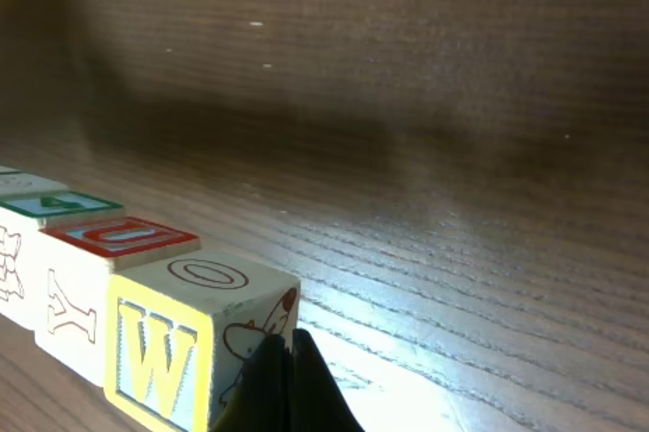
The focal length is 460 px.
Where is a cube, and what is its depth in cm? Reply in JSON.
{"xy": [199, 304], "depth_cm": 8.8}
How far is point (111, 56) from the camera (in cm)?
21.4
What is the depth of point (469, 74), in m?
0.147
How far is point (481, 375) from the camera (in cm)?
15.2
